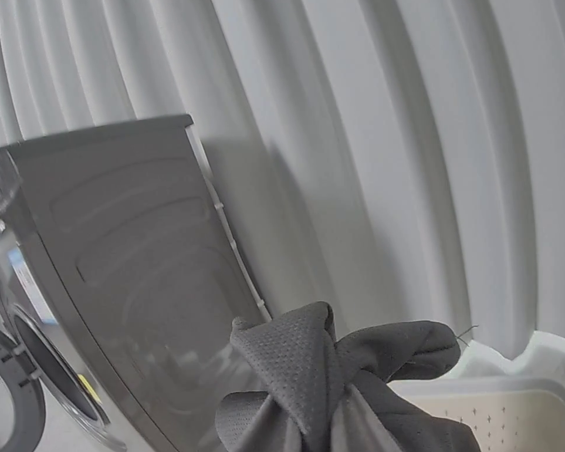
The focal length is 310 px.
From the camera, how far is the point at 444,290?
26.31 inches

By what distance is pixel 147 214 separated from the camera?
1.642 ft

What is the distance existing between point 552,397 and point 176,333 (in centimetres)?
56.4

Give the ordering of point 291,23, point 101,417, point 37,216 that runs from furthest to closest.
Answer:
1. point 291,23
2. point 101,417
3. point 37,216

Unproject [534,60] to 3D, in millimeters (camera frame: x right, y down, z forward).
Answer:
(498, -332, 440)

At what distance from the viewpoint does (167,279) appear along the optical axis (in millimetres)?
510

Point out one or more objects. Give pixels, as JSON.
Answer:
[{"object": "garment", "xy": [308, 366]}]

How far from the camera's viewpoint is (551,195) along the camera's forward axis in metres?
0.52

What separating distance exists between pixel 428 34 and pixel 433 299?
604 millimetres

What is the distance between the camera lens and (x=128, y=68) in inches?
30.68

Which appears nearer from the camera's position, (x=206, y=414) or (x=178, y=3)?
(x=206, y=414)

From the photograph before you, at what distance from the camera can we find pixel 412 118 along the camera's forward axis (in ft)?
1.88

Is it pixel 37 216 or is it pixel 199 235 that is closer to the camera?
pixel 37 216

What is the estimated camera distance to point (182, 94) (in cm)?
74.6

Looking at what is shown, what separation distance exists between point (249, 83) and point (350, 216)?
420 millimetres

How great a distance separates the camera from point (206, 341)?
1.812 ft

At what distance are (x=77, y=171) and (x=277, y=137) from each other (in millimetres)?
442

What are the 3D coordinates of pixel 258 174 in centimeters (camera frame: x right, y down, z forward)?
(-6.4, -13.7, 79.6)
